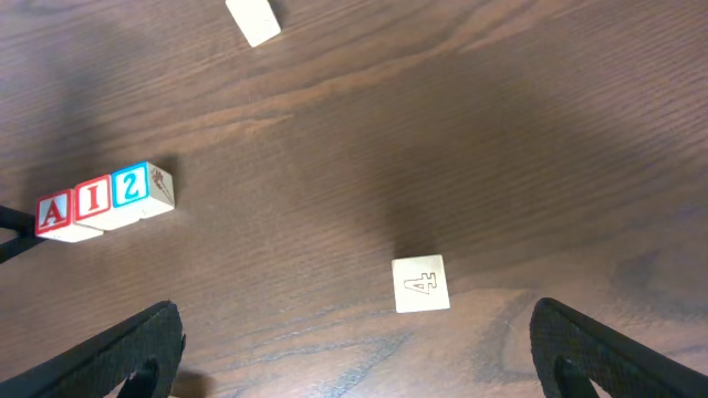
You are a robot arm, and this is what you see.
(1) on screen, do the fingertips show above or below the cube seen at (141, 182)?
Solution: Below.
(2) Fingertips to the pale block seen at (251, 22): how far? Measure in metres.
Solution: Roughly 0.281 meters.
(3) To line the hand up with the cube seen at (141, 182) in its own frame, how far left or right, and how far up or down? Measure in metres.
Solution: 0.151 meters to the left, 0.026 meters down.
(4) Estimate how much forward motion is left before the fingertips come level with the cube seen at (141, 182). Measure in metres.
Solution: Roughly 0.164 meters.
